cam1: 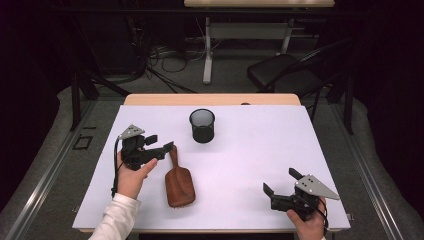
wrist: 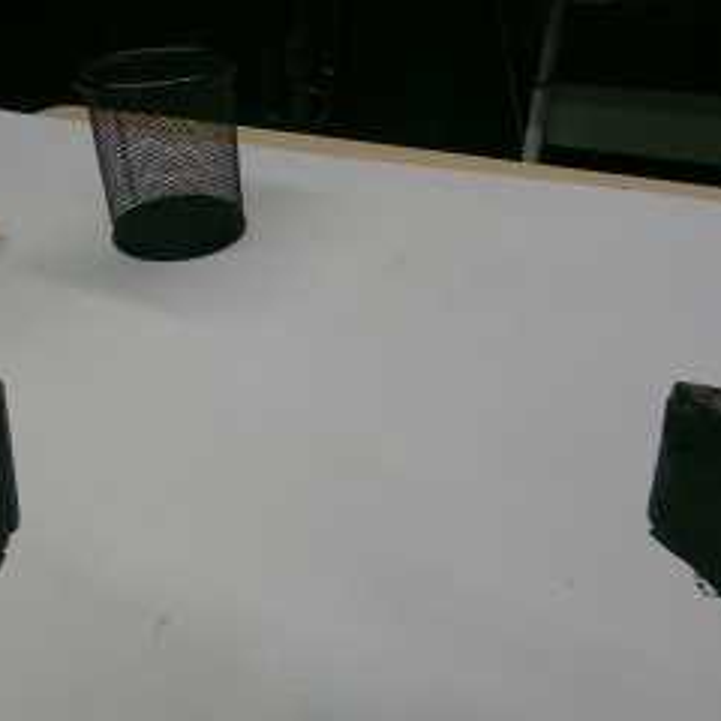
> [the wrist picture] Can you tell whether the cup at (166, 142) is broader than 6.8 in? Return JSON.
{"result": false}
